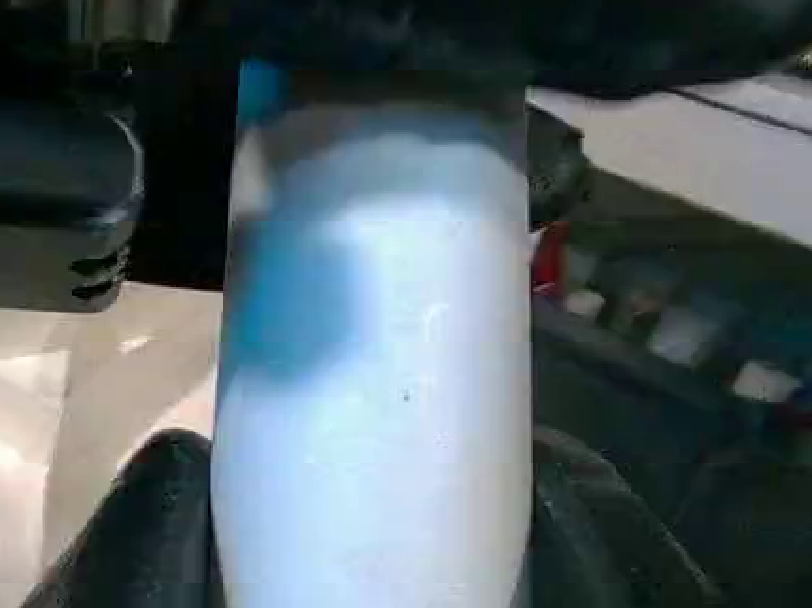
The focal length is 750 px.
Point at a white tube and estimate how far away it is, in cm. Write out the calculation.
Location: (371, 431)
Edges: (214, 480), (529, 480)
Size in the image = 529 - 214 = 315 px
True size ~ 3.8 cm
Distance = focal length * true size / size in the image = 750 * 3.8 / 315 = 9.0 cm
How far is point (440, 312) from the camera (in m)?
0.09
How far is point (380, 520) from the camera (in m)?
0.08
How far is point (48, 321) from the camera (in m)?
0.34
